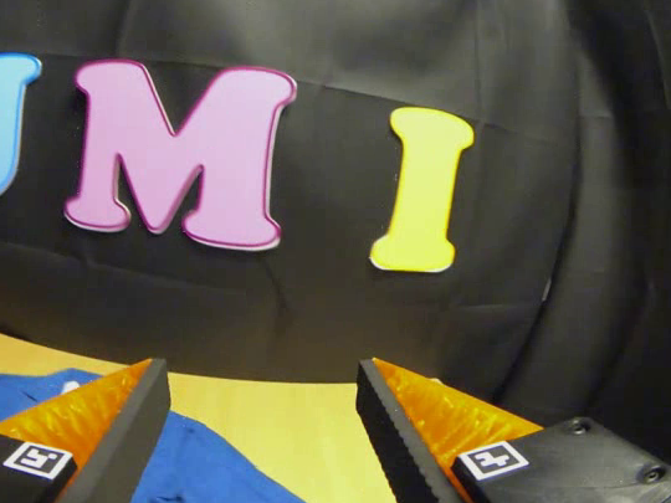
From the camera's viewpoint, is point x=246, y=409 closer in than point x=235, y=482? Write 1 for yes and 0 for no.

0

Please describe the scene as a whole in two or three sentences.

A black, creased backdrop fills most of the view and carries a pink letter M, a yellow letter I and part of a blue letter at the left edge. Below it lies a yellowish surface with a blue cloth on the left. Two dark gripper fingers with shiny orange material and square black-and-white markers extend into the view from the bottom.

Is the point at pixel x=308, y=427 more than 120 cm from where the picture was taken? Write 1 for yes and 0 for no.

0

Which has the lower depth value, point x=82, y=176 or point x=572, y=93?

Point x=82, y=176

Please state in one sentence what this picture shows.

The picture shows a robotic gripper's two fingers above a yellowish surface with a blue cloth, in front of a black backdrop bearing large colourful letters.

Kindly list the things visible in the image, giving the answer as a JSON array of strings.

["pink letter M", "yellow letter I", "partly visible blue letter", "black backdrop", "blue cloth", "yellowish surface", "two gripper fingers with orange inner material", "black-and-white square markers"]

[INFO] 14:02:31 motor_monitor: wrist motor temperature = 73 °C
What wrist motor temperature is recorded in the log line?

The recorded wrist motor temperature is 73 °C.

